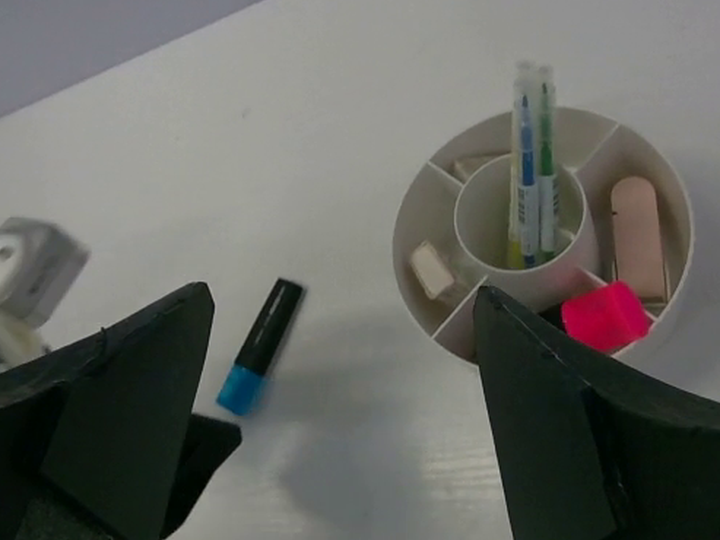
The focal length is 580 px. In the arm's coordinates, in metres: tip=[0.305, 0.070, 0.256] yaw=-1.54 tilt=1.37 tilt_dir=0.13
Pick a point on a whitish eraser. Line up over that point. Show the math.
Whitish eraser: pixel (434, 276)
Spot straight below the gripper: (533, 422)
Gap right in the picture ≈ -0.027 m
Gap up in the picture ≈ 0.067 m
Picture right, in the arm's axes = (cos(yaw), sin(yaw)) = (cos(-1.54), sin(-1.54)) = (0.031, -1.000)
Picture up, in the arm's axes = (-sin(yaw), cos(yaw)) = (1.000, 0.031)
Move = gap right × picture right + gap up × picture up = -0.027 × (0.031, -1.000) + 0.067 × (1.000, 0.031) = (0.066, 0.029) m
Goal = tip + move = (0.305, 0.070) + (0.066, 0.029) = (0.371, 0.099) m
Distance to move = √(0.066² + 0.029²) = 0.072 m
Lined up to begin with (within 0.02 m)? 0.072 ≥ 0.02, so no
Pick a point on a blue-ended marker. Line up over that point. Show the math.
Blue-ended marker: pixel (240, 393)
Spot straight below the gripper: (533, 422)
Gap right in the picture ≈ -0.202 m
Gap up in the picture ≈ 0.030 m
Picture right, in the arm's axes = (cos(yaw), sin(yaw)) = (cos(-1.54), sin(-1.54)) = (0.031, -1.000)
Picture up, in the arm's axes = (-sin(yaw), cos(yaw)) = (1.000, 0.031)
Move = gap right × picture right + gap up × picture up = -0.202 × (0.031, -1.000) + 0.030 × (1.000, 0.031) = (0.024, 0.203) m
Goal = tip + move = (0.305, 0.070) + (0.024, 0.203) = (0.329, 0.273) m
Distance to move = √(0.024² + 0.203²) = 0.204 m
Lined up to begin with (within 0.02 m)? 0.204 ≥ 0.02, so no
